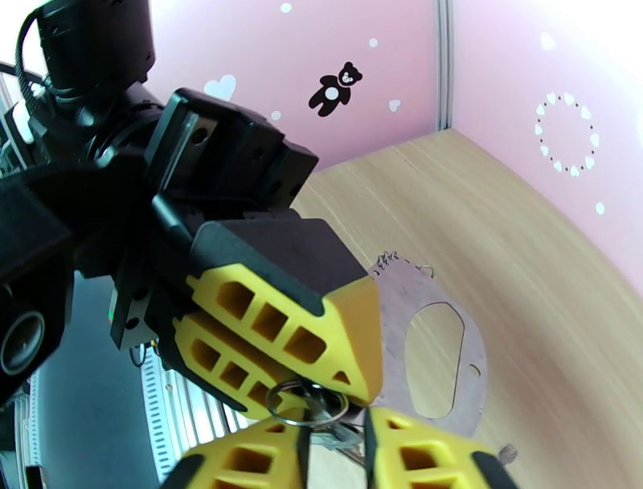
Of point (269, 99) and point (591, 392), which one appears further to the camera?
point (269, 99)

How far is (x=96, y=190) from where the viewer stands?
83 mm

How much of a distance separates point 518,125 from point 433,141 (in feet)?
0.785

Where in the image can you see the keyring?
(323, 422)

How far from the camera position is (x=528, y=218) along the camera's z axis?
1.930ft

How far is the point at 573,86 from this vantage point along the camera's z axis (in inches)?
17.15

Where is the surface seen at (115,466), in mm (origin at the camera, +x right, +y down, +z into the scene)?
(-338, 331, 348)

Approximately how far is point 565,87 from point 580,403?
1.810ft

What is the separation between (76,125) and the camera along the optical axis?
0.335 feet

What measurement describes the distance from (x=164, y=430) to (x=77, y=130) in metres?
0.454

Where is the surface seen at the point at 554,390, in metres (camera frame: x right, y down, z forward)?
(0.313, 0.194, 0.363)

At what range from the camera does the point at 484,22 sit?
22.36 inches

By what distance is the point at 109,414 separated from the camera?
411 millimetres

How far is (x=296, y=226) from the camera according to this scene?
110 mm

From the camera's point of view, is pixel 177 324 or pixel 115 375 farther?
pixel 115 375

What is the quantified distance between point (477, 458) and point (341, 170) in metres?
0.741

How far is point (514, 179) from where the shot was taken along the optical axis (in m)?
0.674

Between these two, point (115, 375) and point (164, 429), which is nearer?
point (164, 429)
